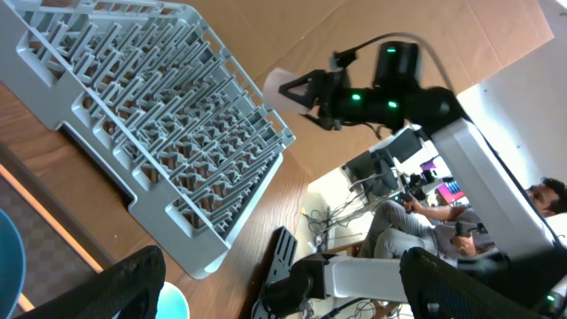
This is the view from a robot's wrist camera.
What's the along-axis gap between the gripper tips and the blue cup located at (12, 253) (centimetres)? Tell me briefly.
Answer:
Something like 13.8 cm.
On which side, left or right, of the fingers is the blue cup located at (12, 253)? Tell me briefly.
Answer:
left
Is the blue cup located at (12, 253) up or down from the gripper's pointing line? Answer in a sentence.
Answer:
Move down.
